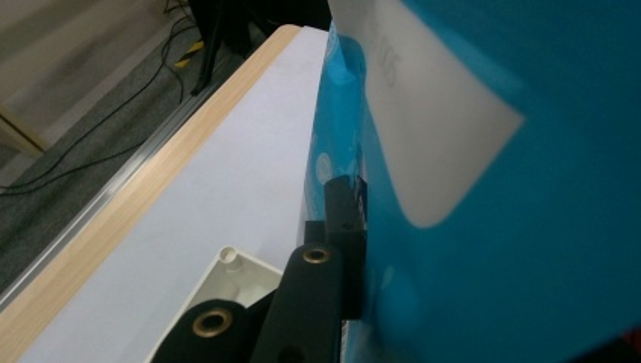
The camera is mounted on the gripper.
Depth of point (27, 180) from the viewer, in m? approximately 1.258 m
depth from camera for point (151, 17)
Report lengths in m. approximately 1.853 m
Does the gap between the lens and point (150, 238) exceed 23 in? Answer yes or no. no
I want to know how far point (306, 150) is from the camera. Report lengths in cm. approximately 50.5 cm
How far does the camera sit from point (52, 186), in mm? approximately 1246 mm
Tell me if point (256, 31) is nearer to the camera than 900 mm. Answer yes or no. no
